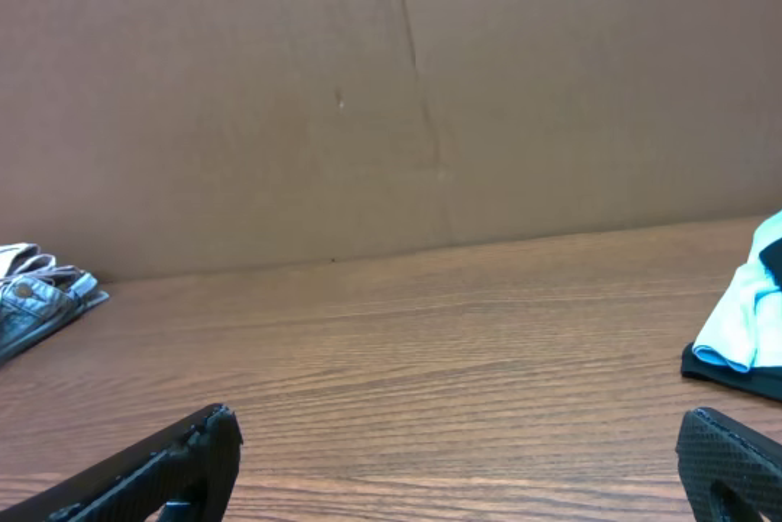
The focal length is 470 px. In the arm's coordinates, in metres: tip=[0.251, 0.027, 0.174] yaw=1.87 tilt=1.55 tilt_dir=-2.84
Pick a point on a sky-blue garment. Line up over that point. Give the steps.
Sky-blue garment: at (746, 340)
Where the gripper would land: below the picture
Offset right in the picture ≈ 0.183 m
Offset up in the picture ≈ 0.213 m
Picture right, in the arm's axes = (cos(yaw), sin(yaw)) = (cos(1.87), sin(1.87)) = (-0.295, 0.956)
Picture up, in the arm's axes = (-sin(yaw), cos(yaw)) = (-0.956, -0.295)
Move = offset right · picture right + offset up · picture up = 0.183 · (-0.295, 0.956) + 0.213 · (-0.956, -0.295) = (-0.258, 0.112) m
Goal = tip + move = (0.251, 0.027) + (-0.258, 0.112) = (-0.007, 0.139) m
Length of the move = √((-0.258)² + 0.112²) = 0.281 m
Lined up already (within 0.02 m)? 0.281 ≥ 0.02, so no
